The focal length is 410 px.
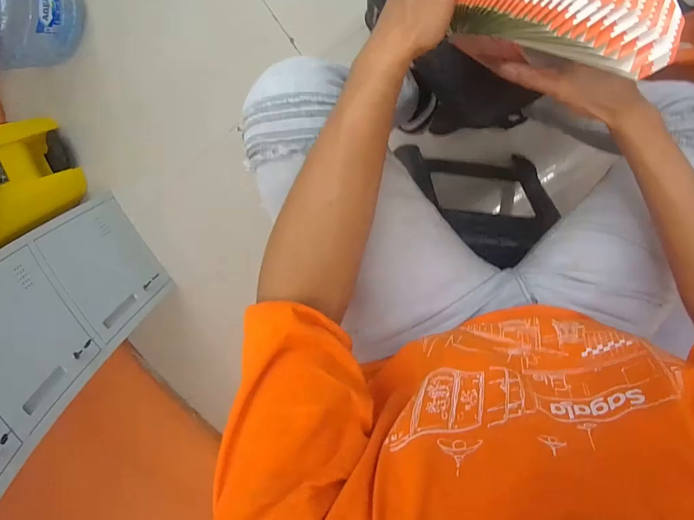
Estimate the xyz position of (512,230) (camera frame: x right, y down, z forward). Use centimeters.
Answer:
(23.9, -4.0, 56.2)

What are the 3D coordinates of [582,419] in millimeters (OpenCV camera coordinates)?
(163, 123, 249)

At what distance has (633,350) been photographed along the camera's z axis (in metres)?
0.290

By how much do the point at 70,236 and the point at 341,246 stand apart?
1087 mm

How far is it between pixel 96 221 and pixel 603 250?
1.328 meters

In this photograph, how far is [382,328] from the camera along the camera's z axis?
17.13 inches

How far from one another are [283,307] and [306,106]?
0.572ft

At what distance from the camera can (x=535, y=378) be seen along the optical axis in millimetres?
310

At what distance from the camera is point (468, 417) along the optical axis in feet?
0.890

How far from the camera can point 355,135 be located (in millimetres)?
306

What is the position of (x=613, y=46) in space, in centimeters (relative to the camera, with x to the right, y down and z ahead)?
(18.2, -14.9, 21.5)

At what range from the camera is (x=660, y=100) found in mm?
384

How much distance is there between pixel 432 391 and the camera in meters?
0.289

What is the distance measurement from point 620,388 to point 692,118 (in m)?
0.347

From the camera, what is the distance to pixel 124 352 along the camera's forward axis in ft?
4.554

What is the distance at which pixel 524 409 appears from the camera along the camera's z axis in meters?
0.258
